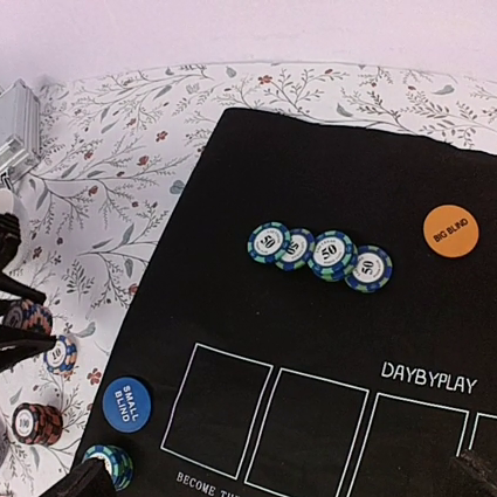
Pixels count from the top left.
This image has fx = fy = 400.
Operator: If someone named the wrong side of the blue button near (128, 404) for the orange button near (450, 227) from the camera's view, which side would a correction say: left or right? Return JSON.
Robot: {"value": "right"}
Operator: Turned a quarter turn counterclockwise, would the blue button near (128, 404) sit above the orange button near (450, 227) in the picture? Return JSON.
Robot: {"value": "no"}
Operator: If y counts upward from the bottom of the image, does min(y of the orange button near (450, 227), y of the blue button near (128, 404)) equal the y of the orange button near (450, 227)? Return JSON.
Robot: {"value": "no"}
